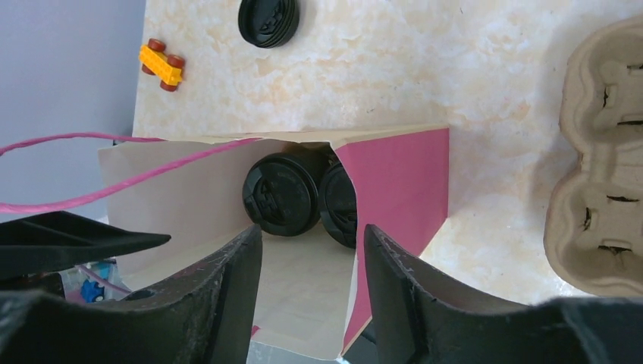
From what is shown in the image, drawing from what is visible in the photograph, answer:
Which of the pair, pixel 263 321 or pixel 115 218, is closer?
pixel 263 321

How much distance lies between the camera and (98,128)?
0.707m

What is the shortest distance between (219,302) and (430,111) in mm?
357

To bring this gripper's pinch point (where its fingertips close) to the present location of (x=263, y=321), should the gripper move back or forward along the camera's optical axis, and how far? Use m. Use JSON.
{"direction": "forward", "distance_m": 0.073}

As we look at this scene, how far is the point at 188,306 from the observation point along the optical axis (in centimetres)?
6.5

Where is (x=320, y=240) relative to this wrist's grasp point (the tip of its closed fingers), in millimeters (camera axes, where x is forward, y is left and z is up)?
(194, -2, -38)

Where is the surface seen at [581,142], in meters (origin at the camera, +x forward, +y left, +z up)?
(0.257, -0.206, 0.033)

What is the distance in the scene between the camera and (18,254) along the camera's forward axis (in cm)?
15.7

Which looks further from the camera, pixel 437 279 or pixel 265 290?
pixel 265 290

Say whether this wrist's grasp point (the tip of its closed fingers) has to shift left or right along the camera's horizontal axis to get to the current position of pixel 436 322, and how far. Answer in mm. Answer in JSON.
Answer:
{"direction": "right", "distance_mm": 25}

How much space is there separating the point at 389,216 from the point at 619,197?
9.12 inches

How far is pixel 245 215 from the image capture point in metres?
0.373

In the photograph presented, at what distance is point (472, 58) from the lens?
354 millimetres

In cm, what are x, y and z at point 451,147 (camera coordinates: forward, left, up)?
(37.7, -14.9, 4.2)

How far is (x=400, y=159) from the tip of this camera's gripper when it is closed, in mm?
94

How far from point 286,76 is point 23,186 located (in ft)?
1.901

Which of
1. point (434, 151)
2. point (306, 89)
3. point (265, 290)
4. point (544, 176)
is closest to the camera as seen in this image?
point (265, 290)

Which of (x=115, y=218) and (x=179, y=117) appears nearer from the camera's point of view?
(x=115, y=218)

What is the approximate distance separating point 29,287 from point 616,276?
417mm

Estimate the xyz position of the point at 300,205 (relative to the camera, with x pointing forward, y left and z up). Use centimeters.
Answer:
(32.8, 2.1, -2.1)

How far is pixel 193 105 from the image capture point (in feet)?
1.945

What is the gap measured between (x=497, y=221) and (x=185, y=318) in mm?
373

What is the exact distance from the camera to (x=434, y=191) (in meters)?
0.317

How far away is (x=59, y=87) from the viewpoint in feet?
2.039

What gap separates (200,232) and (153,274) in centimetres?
6.0

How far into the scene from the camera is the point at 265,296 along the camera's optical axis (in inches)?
9.91

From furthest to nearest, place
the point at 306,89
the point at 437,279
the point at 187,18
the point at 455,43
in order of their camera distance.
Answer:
the point at 187,18 → the point at 306,89 → the point at 455,43 → the point at 437,279
